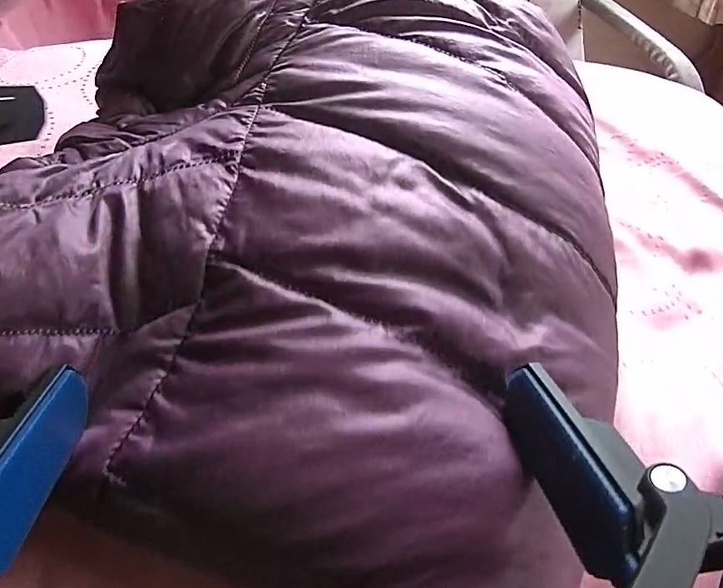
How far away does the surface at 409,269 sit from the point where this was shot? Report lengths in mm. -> Around 122 mm
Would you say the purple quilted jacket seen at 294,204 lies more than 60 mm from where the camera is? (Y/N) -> Y
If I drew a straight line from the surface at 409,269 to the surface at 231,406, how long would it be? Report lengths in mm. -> Around 52 mm
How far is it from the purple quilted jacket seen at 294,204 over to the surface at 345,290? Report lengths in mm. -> Around 26 mm
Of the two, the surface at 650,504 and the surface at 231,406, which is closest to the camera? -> The surface at 650,504
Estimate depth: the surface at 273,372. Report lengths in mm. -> Around 107 mm
